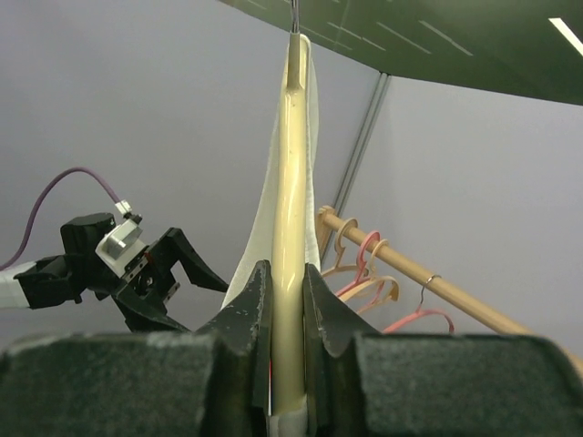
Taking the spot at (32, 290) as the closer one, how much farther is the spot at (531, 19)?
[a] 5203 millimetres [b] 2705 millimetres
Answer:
[b] 2705 millimetres
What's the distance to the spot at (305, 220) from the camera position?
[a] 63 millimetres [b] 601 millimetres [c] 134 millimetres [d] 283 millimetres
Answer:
[c] 134 millimetres
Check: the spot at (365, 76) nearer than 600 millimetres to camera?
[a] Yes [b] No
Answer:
[b] No
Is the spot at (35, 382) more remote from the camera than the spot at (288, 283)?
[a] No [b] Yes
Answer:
[a] No
